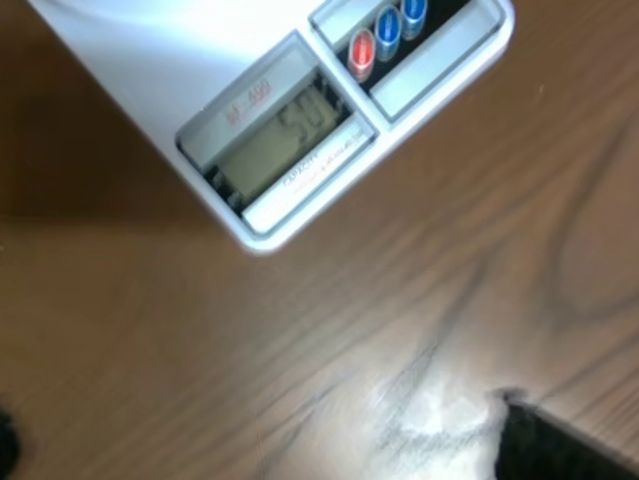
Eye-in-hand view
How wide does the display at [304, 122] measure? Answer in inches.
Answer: about 0.8 inches
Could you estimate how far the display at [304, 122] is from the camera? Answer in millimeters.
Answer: about 219 millimeters
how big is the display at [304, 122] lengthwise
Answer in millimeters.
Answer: about 53 millimeters
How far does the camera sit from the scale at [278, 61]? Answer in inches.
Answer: about 8.5 inches
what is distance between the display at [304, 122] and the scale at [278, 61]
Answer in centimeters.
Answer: about 2.7 centimeters
